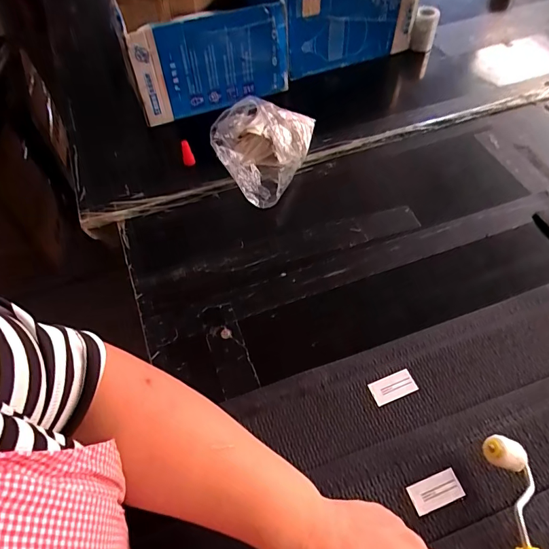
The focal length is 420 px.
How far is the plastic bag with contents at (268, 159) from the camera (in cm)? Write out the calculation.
Opposite edges: (309, 117), (251, 204)
True size ≈ 16.3 cm
Size in the image = √((309 − 251)² + (204 − 117)²) = 105 px
Distance = focal length × true size ÷ size in the image = 420 × 16.3 ÷ 105 = 65.2 cm
